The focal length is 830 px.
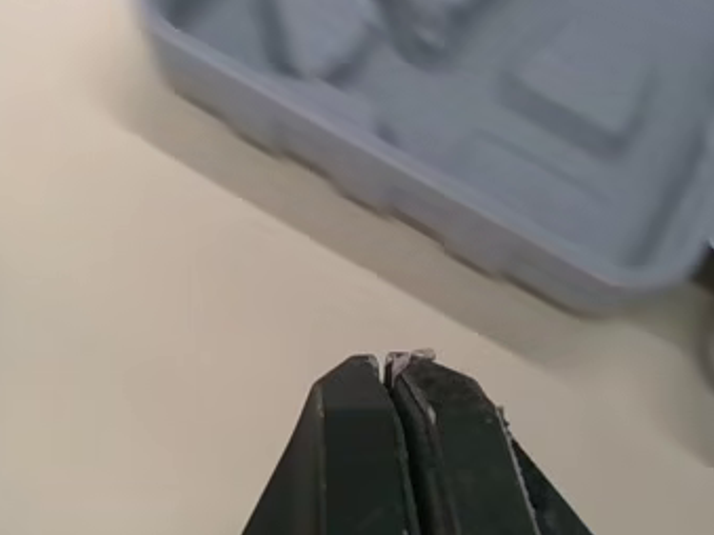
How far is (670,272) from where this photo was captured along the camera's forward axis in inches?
5.66

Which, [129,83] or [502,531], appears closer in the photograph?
[502,531]

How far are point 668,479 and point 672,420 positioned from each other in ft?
0.036

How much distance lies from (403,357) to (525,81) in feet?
0.325

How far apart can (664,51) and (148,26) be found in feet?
0.349

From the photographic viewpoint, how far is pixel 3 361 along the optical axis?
0.148 m

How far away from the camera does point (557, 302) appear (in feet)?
0.519

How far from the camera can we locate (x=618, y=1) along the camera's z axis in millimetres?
184

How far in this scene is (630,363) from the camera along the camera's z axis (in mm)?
157

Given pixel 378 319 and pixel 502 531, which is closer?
pixel 502 531

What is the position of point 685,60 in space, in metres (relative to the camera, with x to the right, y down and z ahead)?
(0.068, -0.043, 0.177)

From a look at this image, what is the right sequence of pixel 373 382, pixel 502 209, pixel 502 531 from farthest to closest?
pixel 502 209 → pixel 373 382 → pixel 502 531

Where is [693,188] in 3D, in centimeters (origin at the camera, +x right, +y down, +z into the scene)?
(6.1, -1.4, 15.4)

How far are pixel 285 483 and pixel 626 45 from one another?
0.460ft

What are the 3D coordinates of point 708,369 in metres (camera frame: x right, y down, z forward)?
(0.066, 0.019, 0.158)

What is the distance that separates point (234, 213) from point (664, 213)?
80mm

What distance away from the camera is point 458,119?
166mm

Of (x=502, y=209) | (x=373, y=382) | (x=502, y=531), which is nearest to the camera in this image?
(x=502, y=531)

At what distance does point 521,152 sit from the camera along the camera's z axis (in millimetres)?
165

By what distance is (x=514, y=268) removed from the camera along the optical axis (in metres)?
0.153

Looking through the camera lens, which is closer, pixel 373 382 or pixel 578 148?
pixel 373 382

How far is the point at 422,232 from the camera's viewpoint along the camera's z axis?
6.28 inches
